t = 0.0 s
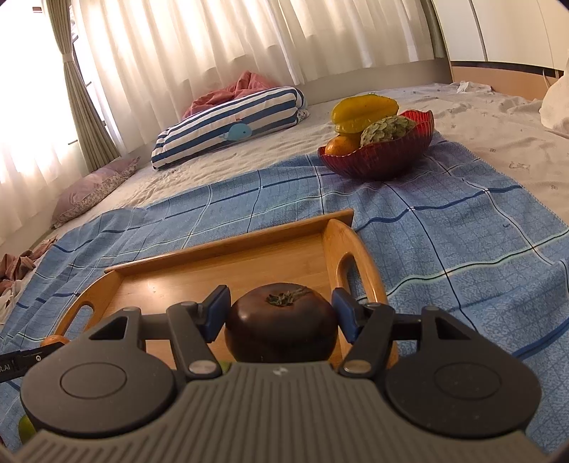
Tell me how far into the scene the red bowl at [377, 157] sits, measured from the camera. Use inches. 13.8
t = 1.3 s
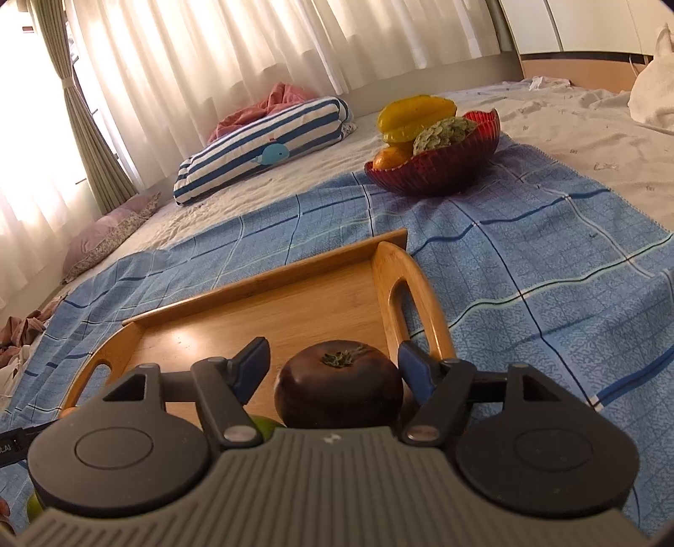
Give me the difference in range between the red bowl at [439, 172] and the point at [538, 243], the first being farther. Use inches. 4.9
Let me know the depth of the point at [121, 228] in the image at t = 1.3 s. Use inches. 48.3
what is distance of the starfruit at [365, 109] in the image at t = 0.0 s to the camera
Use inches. 15.8
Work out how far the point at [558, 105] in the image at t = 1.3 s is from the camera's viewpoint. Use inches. 21.4
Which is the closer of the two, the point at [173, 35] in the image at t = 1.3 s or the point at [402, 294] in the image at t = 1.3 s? point at [402, 294] in the image at t = 1.3 s
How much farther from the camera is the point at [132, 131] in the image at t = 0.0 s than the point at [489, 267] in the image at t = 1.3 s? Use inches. 50.2
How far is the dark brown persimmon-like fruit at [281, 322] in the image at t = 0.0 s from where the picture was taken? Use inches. 4.2
